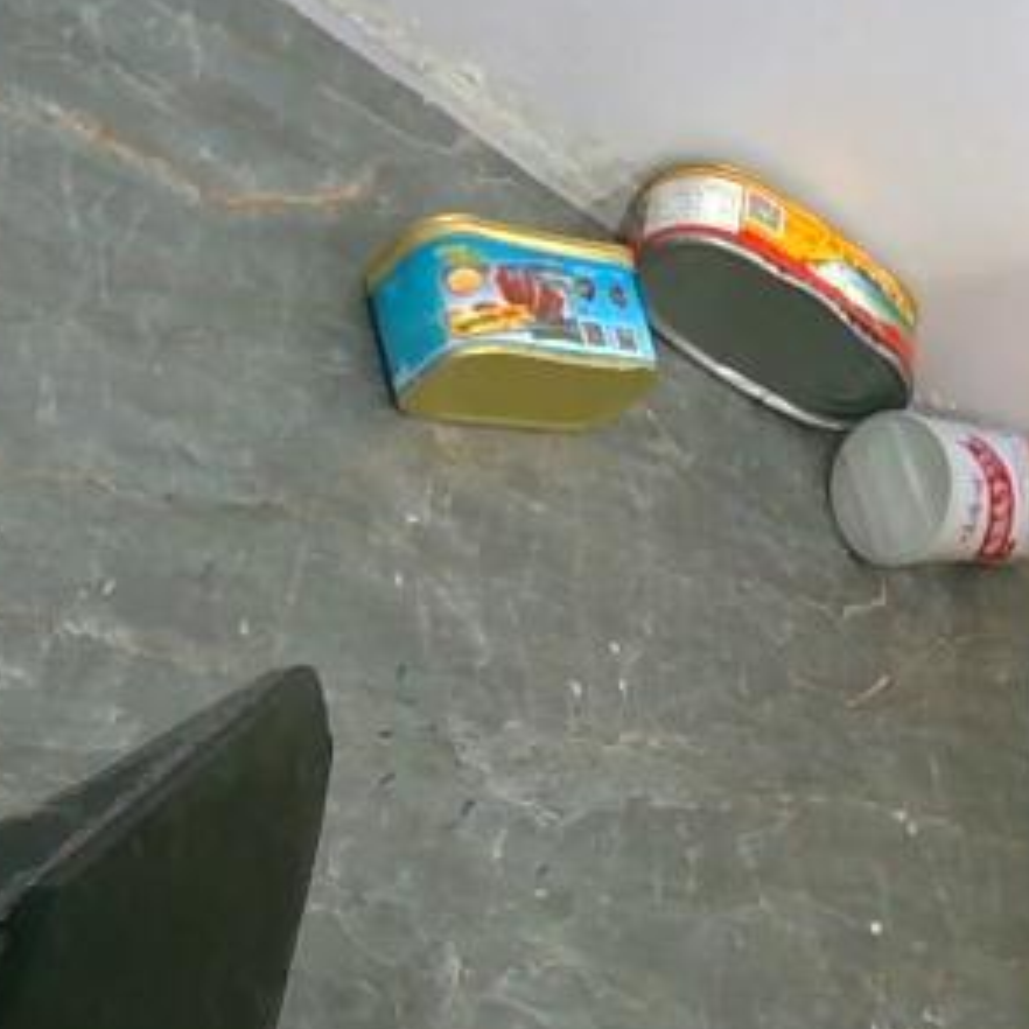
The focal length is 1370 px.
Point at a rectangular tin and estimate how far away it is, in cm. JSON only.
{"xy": [509, 327], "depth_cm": 45.0}
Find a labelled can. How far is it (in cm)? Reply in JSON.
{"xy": [929, 488], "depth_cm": 57.7}
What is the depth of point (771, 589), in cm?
56.2
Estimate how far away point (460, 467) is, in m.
0.480
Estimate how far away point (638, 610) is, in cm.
50.6
